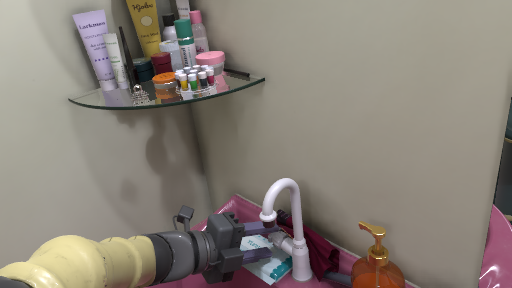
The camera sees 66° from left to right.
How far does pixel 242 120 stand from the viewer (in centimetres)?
76.7

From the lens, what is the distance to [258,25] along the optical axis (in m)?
0.634

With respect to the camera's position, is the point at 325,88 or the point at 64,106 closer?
the point at 325,88

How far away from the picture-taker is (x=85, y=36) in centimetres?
67.1

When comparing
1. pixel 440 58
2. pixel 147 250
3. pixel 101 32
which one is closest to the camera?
pixel 440 58

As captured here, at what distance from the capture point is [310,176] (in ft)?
2.248

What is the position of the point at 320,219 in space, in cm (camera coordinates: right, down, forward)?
(11.6, 13.6, 71.1)

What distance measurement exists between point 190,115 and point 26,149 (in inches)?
13.22

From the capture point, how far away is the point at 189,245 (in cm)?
61.4

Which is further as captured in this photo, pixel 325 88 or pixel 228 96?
pixel 228 96

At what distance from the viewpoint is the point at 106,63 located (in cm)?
69.4

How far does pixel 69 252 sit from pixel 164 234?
0.248 metres

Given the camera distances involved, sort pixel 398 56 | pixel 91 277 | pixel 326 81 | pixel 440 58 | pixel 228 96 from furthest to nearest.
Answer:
pixel 228 96 → pixel 326 81 → pixel 398 56 → pixel 440 58 → pixel 91 277

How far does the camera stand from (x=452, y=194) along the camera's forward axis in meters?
0.500

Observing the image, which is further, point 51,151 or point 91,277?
point 51,151

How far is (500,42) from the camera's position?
1.297 ft

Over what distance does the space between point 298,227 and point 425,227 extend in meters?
0.202

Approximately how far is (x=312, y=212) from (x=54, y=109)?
0.492 m

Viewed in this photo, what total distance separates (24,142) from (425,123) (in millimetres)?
629

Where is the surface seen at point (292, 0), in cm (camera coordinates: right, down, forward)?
(5.2, -20.5, 56.4)

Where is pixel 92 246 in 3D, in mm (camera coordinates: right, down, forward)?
(-161, 101, 388)

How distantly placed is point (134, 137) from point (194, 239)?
289 millimetres

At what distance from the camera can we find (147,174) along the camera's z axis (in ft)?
2.802
